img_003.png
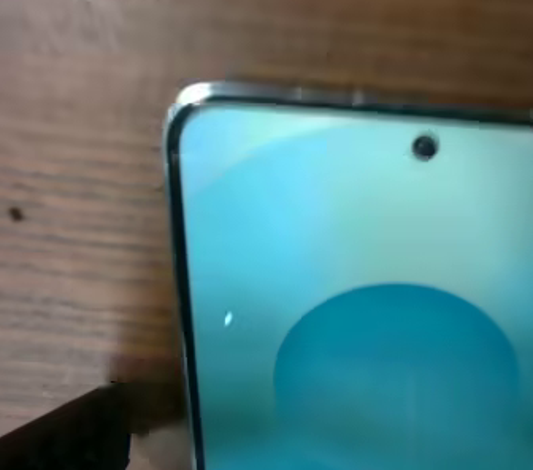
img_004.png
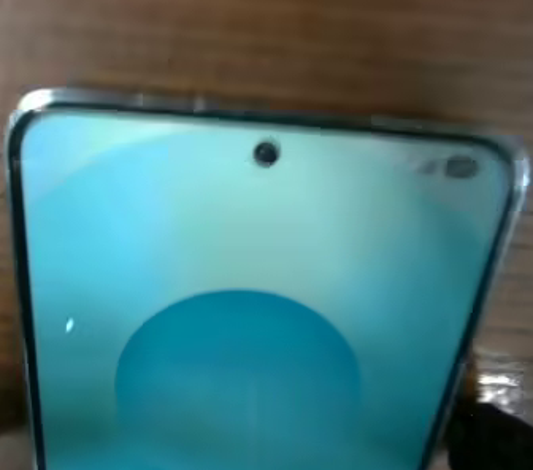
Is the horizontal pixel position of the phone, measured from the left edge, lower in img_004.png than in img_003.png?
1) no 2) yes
2
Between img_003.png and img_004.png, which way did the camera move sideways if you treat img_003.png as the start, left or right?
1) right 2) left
1
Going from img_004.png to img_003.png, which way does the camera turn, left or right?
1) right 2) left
2
